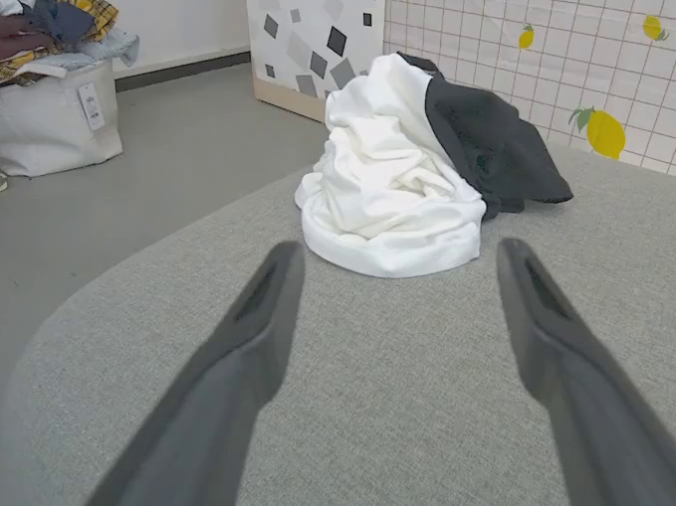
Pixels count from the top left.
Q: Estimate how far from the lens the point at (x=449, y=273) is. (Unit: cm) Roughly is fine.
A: Roughly 33 centimeters from the viewpoint.
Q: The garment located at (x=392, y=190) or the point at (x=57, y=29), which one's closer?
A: That's the garment located at (x=392, y=190).
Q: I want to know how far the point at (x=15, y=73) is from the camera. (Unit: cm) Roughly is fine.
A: Approximately 106 centimeters.
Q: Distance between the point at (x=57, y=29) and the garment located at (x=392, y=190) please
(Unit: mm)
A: Around 1079 millimeters, point to point.
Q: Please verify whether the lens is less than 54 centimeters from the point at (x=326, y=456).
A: yes
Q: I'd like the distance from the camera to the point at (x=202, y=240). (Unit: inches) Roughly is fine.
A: About 15 inches.
